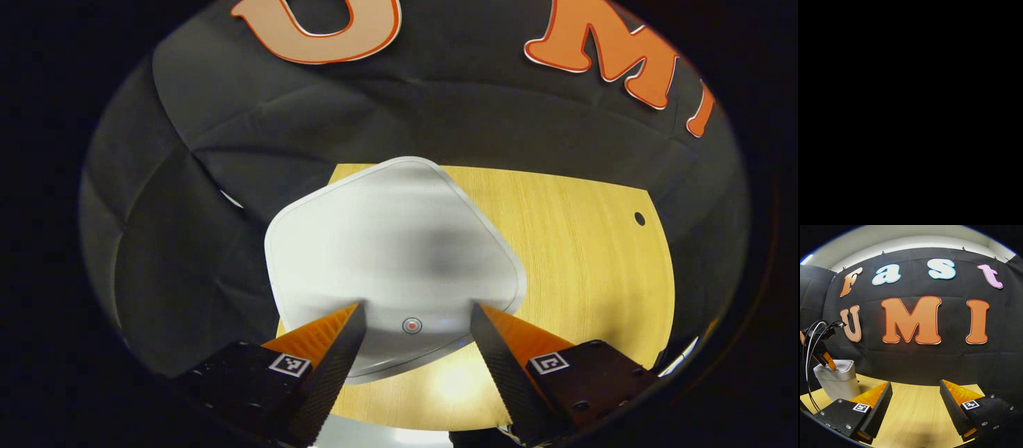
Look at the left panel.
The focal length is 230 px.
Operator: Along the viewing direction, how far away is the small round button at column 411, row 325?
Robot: 0.158 m.
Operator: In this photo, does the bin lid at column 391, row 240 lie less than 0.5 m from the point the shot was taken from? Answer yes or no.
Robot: Yes.
